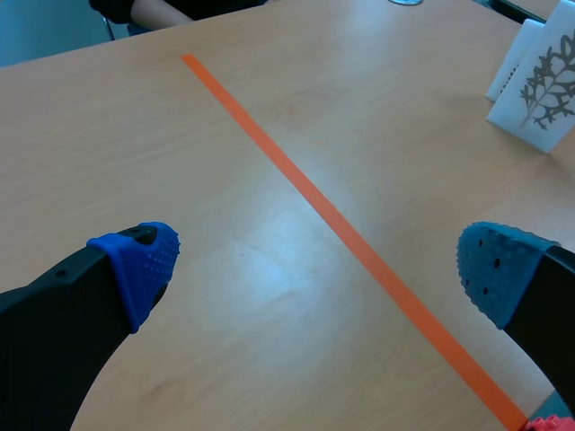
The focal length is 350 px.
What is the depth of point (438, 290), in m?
0.325
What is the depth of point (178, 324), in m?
0.294
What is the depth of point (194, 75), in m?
0.495
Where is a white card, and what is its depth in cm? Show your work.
Position in the image: (541, 98)
Endpoints: (530, 20), (530, 144)
Apparent size = 144 − 20 = 124 px
Physical size ≈ 15.1 cm
Distance from the camera = focal length × physical size ÷ apparent size = 350 × 15.1 ÷ 124 = 42.6 cm
